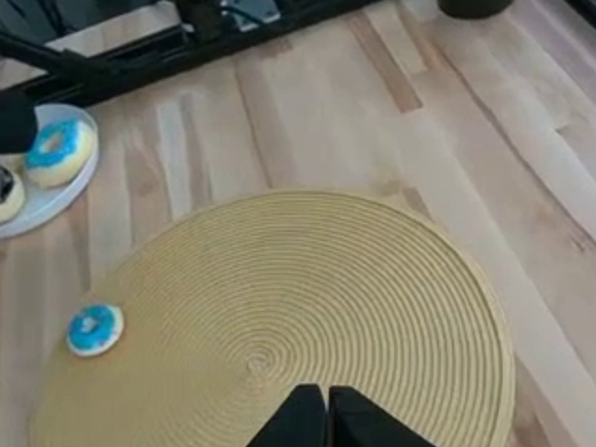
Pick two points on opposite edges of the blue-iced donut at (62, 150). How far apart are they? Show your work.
True size ≈ 8.3 cm
Edges: (41, 187), (77, 120)
Size in pixels = √((77 − 41)² + (187 − 120)²) = 76 px
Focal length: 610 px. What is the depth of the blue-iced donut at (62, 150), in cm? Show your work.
Depth = focal length × true size / size in pixels = 610 × 8.3 / 76 = 66.6 cm
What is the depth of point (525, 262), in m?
0.461
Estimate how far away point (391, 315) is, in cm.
46.1
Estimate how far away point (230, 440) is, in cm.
43.4
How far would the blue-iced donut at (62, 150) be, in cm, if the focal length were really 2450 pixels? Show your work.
Depth = focal length × true size / size in pixels = 2450 × 8.3 / 76 = 267.6 cm
